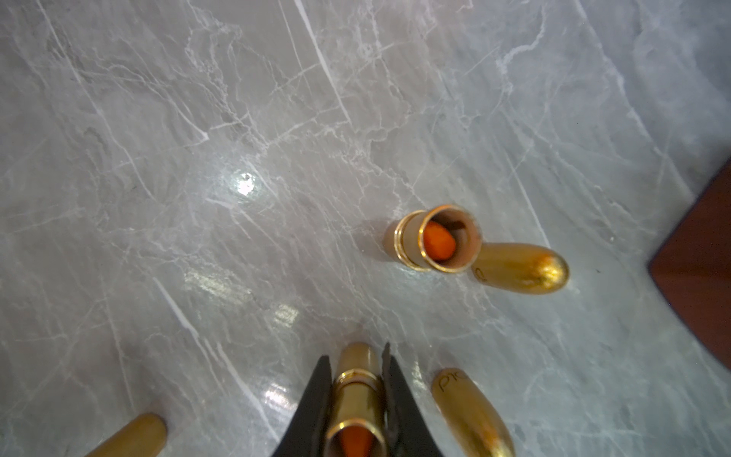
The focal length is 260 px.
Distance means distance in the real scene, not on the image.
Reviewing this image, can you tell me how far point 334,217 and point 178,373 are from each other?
0.315 ft

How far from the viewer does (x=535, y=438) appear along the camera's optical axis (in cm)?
11.7

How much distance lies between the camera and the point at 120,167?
0.12 metres

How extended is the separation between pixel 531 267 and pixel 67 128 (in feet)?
0.69

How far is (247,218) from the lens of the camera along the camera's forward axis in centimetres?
12.1

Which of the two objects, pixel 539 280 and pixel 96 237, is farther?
pixel 96 237

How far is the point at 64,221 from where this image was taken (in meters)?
0.12

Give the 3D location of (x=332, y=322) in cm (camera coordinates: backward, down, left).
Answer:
(-11.9, 4.3, 1.2)

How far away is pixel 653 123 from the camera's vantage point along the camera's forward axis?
13.0cm

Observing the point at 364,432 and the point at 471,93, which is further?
the point at 471,93

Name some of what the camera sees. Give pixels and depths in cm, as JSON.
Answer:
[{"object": "loose gold bullet-shaped cap", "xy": [470, 411], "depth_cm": 9.3}]

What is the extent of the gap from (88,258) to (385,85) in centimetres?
16.0

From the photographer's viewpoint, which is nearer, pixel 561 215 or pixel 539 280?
pixel 539 280

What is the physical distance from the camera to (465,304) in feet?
0.40

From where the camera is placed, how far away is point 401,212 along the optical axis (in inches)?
4.85

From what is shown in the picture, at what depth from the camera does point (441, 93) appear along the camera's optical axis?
12.9 cm

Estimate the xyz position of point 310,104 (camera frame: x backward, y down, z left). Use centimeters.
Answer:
(-12.6, -5.5, 2.3)

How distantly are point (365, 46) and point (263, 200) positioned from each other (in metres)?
0.09
